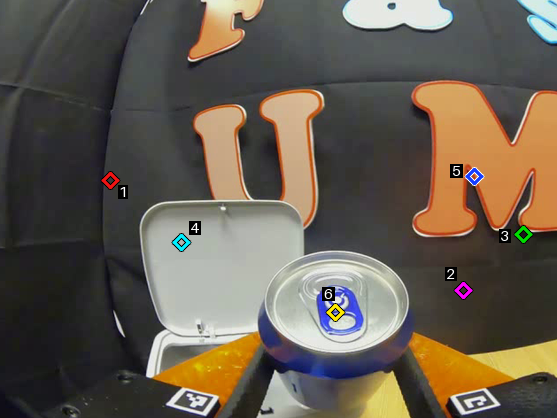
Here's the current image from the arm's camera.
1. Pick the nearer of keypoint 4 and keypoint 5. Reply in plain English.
Should be keypoint 4.
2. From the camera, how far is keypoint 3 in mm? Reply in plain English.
I'd say 389 millimeters.
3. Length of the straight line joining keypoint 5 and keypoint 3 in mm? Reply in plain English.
That's roughly 177 millimeters.
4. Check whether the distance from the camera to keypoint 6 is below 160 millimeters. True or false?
true
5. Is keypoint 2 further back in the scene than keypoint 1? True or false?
false
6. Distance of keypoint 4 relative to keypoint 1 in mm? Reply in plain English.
Approximately 528 millimeters.
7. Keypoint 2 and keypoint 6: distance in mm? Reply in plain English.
Looks like 526 millimeters.
